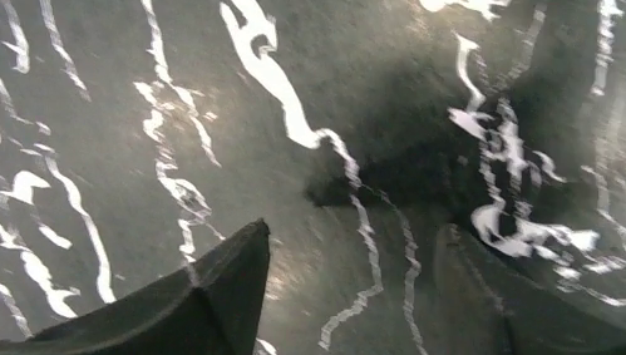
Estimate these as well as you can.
Point x=112, y=185 and point x=514, y=23: which is further from the camera?
point x=112, y=185
how far point x=112, y=185 from point x=581, y=13
Measure in cm. Leave out the unit.
15.2
is point x=29, y=158 more distant from the lens than point x=581, y=13
Yes or no?
yes
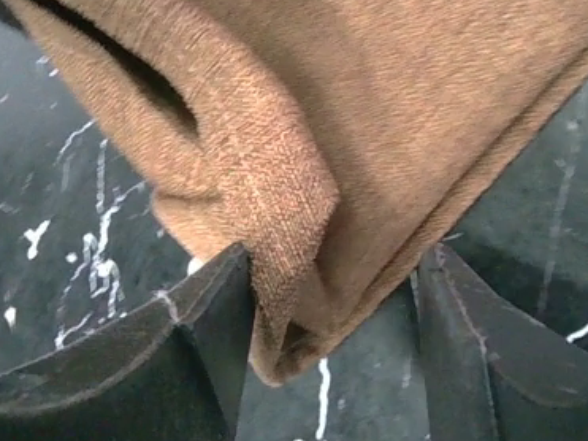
Point x=214, y=267 and point x=183, y=23: which is further from the camera?
point x=183, y=23
how far point x=224, y=103 from point x=316, y=295
Measure in cm. Leave out the unit.
5.3
is point x=526, y=164 more distant from the lens than point x=397, y=383
Yes or no?
no
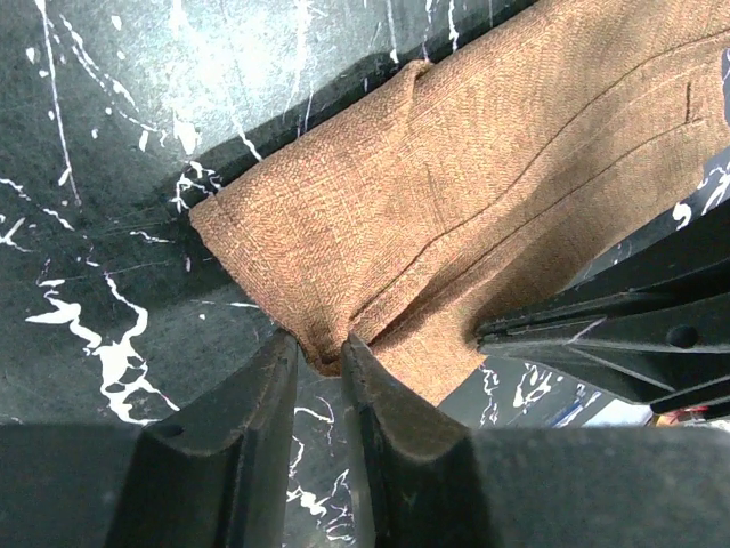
Point x=227, y=468 and point x=248, y=273: which is further from the camera?
point x=248, y=273
how far point x=227, y=468 from point x=572, y=411
Measure in cm. Leave out the unit.
46.2
is point x=572, y=411 more distant from the lens than point x=308, y=163
Yes or no?
yes
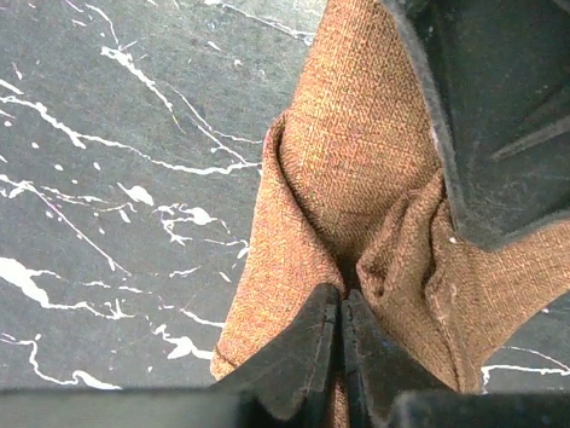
Point x=349, y=87 and point x=32, y=421: which is further from the camera?
point x=349, y=87
how far point x=32, y=421 from point x=356, y=137
Measure in cm. Leave out the unit.
11.9
is point x=356, y=137 more distant from the lens than point x=231, y=200
Yes or no?
no
